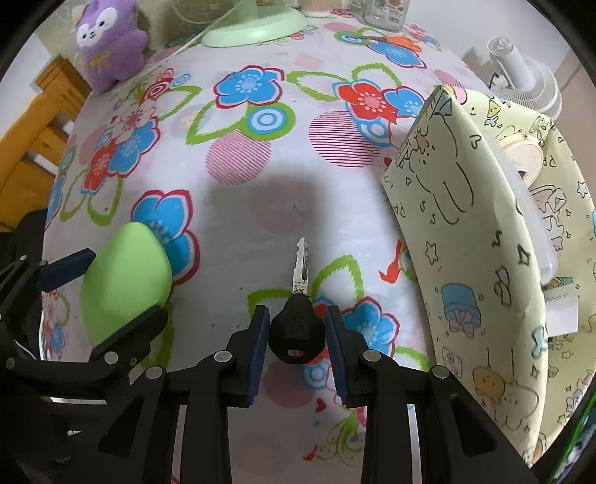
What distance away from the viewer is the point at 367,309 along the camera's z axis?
0.460 feet

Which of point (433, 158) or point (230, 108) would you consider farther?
point (230, 108)

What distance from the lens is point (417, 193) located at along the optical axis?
0.361 feet

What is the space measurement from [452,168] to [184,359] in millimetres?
191

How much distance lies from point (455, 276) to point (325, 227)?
0.088 meters

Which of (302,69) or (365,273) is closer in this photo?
(365,273)

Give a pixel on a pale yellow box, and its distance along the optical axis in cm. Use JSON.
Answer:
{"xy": [465, 238], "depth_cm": 7.9}

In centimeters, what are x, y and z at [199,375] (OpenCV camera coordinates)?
(-3.2, 3.9, 6.3)

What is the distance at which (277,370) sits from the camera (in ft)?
0.438

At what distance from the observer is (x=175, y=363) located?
135mm

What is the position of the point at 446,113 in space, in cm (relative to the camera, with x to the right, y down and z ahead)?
(6.2, -5.8, 6.6)

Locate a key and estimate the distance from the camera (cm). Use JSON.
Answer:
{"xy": [298, 319], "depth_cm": 11.8}

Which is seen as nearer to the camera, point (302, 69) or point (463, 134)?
point (463, 134)

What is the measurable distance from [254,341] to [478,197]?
0.344 ft

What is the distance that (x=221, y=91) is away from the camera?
7.39 inches

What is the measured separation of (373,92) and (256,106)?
11.9 centimetres

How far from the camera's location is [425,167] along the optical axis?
0.312 feet

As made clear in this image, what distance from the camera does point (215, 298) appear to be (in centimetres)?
14.4

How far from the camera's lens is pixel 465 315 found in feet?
0.287
